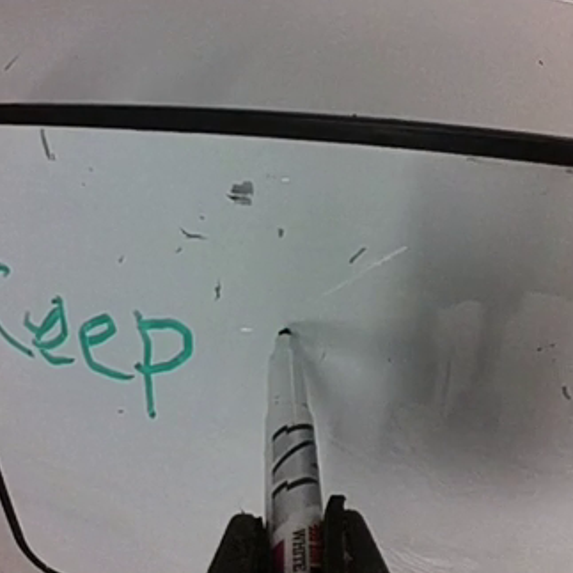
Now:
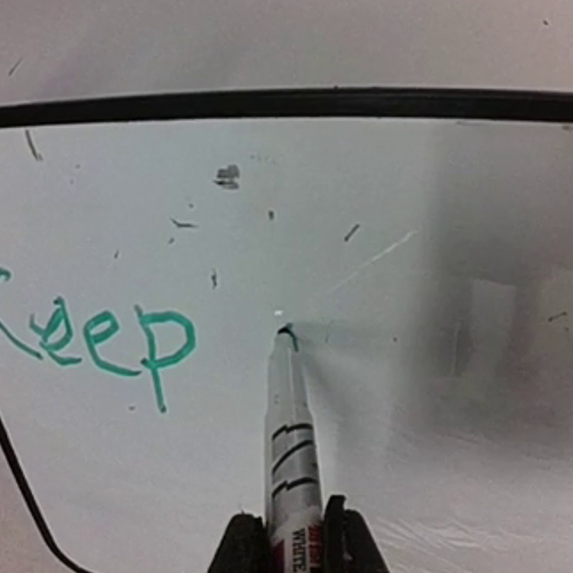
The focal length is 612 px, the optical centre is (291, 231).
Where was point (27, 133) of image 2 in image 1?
[42, 133]
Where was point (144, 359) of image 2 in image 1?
[138, 363]
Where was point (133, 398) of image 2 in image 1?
[123, 401]
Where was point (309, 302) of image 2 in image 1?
[310, 320]
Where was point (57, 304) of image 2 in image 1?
[55, 303]
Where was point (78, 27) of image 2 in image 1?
[78, 28]
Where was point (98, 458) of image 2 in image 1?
[80, 458]
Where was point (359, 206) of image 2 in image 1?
[365, 231]
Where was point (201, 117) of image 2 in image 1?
[220, 133]
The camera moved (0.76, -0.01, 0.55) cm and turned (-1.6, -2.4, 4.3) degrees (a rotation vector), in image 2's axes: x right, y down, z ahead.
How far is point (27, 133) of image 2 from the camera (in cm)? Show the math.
Match in image 1: (42, 133)
Lens distortion: too large to triangulate
Estimated depth ≈ 15.0 cm
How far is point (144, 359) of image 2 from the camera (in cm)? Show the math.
Match in image 1: (138, 363)
Lens distortion: small
Without the rotation = (138, 363) rotated by (1.6, 2.4, -4.3) degrees = (175, 354)
Parallax in x = 175 - 144 = 31 px
Pixels from centre = 175 - 291 = -116 px
Depth = (focal length * move right - pixels from centre * move ahead) / parallax = (612 * 0.76 - (-116) * 0.55) / 31 = (465.12 - (-63.8)) / 31 = 528.92 / 31 = 17.1 cm
